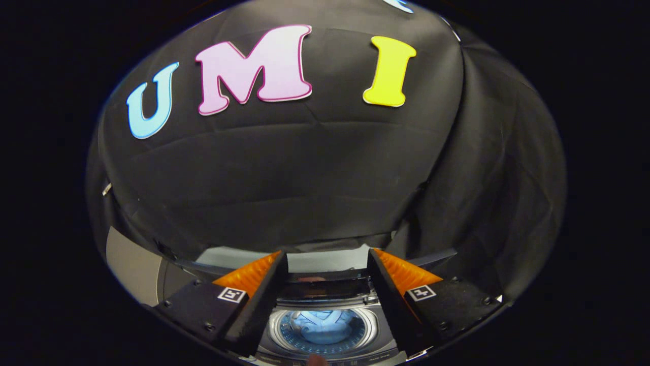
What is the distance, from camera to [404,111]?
0.341 m

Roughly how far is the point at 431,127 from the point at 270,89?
0.427 metres

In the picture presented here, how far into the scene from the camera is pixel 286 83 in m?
0.265

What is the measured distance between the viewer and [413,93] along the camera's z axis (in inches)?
11.89

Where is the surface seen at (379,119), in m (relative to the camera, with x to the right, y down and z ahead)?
(0.119, -0.193, 0.351)

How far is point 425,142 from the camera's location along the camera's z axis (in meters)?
0.411

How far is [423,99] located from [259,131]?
417 mm

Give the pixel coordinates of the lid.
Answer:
[325, 285]

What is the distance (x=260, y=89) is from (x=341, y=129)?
21.2 centimetres

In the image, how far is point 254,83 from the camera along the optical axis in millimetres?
250

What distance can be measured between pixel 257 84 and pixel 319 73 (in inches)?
5.17

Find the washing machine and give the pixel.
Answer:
[325, 325]

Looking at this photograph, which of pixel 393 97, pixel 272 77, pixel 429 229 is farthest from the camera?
pixel 429 229

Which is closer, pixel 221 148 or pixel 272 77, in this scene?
pixel 272 77

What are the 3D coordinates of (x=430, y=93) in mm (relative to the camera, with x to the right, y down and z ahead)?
(263, -288, 301)

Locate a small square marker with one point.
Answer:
(231,294)

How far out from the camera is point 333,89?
288 millimetres

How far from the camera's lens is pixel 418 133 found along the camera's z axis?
1.279ft

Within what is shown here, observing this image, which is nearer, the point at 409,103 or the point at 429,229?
the point at 409,103

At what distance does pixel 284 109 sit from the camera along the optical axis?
0.309m
